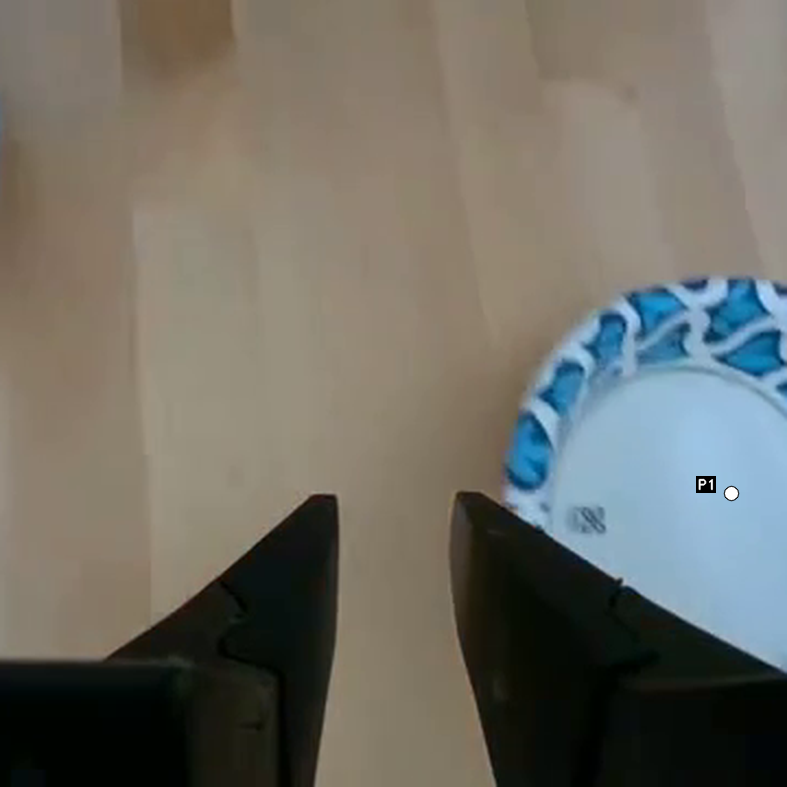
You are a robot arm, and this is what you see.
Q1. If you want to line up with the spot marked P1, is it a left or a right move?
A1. Right

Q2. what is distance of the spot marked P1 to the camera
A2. Around 29.3 cm

